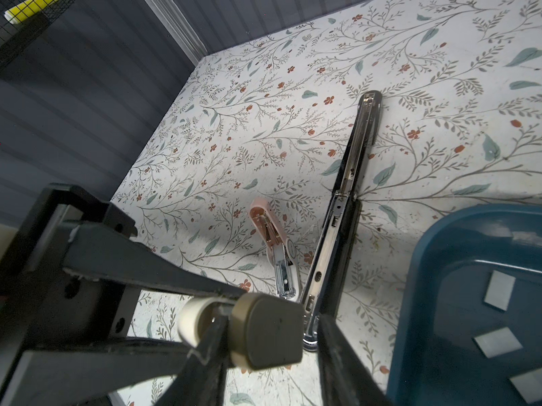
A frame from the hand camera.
**Question:** If you removed whichever of the long black stapler @ (x=348, y=196) or the staples is further right in the image, which would remain?
**Answer:** The long black stapler

**Question:** Would a sideways shift to the camera's left take the gripper toward or away from the staples?
**Answer:** Away from

**Question:** In a depth map from this camera where larger values mean farther, would the staples have a smaller value than the small pink stapler @ (x=267, y=228)?
**Answer:** Yes

**Question:** Would the small pink stapler @ (x=267, y=228) need a longer hook than the staples to pull it in to the camera?
**Answer:** Yes

